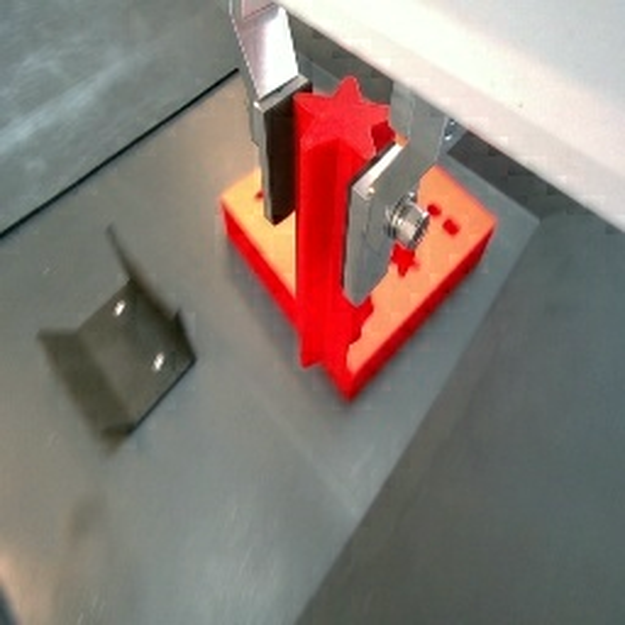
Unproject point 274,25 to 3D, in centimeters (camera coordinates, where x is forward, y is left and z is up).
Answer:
(12.4, 1.0, 7.0)

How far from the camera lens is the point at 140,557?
0.335 m

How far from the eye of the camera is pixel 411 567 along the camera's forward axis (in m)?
0.280

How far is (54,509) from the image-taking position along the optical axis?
0.351 m

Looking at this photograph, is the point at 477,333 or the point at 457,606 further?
the point at 477,333

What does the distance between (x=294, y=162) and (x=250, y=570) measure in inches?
11.31

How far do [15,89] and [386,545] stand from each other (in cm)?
59.5

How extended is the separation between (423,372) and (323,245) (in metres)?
0.299

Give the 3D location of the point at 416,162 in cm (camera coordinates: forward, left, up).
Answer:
(10.2, -3.0, 3.0)

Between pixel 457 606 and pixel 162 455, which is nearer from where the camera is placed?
pixel 457 606

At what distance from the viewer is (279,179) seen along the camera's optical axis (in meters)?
0.145

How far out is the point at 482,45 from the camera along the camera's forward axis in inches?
2.53

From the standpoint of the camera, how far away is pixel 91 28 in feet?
1.734

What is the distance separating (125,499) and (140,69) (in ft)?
1.511

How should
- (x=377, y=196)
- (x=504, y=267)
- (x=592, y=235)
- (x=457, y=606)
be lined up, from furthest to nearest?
1. (x=504, y=267)
2. (x=592, y=235)
3. (x=457, y=606)
4. (x=377, y=196)

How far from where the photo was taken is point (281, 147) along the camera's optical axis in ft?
0.452

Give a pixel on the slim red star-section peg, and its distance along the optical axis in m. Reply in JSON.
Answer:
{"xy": [325, 233], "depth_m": 0.143}

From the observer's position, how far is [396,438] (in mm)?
382
